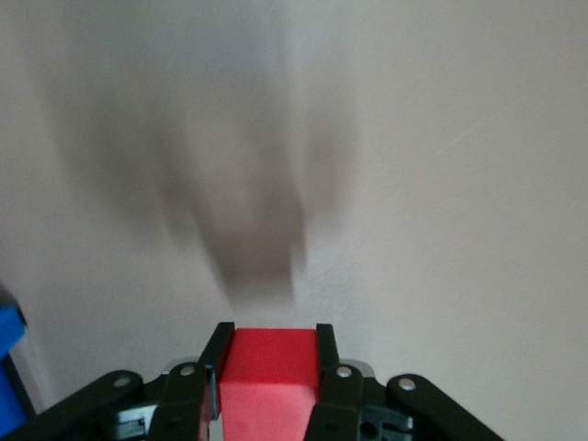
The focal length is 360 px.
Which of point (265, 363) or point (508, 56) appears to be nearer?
point (265, 363)

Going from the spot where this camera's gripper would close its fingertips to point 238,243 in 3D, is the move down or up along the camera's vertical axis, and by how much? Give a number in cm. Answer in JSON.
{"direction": "up", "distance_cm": 5.3}

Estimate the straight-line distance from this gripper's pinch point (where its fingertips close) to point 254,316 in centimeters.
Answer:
3.4

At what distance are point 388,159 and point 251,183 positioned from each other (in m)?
0.067

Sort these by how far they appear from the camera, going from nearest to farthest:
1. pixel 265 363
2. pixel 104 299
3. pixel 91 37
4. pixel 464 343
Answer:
pixel 265 363
pixel 91 37
pixel 104 299
pixel 464 343

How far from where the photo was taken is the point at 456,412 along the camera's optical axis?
3.78 inches

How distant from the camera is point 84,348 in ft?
0.623

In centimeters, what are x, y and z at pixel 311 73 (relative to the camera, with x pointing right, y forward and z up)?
(0.7, 15.8, 6.7)

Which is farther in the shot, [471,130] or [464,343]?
[464,343]

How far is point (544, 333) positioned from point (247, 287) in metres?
0.176

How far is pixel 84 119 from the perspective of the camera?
0.529 ft

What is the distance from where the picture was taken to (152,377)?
0.197 metres

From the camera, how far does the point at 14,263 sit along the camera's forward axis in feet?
0.565

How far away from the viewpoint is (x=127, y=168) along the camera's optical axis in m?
0.169

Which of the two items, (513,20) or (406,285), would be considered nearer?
(513,20)

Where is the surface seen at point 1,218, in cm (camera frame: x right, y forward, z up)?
(-14.0, 16.7, 0.3)

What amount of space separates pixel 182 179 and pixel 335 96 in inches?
3.24

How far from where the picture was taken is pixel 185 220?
0.577ft

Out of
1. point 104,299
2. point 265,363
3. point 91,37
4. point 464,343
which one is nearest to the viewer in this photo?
point 265,363

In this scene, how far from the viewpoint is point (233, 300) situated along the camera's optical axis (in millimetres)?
189

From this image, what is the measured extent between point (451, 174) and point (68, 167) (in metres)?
0.185

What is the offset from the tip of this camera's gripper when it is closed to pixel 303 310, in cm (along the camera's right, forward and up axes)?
(1.4, 3.2, 1.4)

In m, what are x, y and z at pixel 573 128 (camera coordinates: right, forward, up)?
(0.133, 0.170, 0.046)

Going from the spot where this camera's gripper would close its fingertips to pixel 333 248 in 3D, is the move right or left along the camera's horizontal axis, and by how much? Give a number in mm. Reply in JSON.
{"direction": "right", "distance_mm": 29}

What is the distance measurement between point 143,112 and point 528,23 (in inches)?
6.90

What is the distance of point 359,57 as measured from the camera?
0.157 meters

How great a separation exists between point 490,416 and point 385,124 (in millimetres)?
198
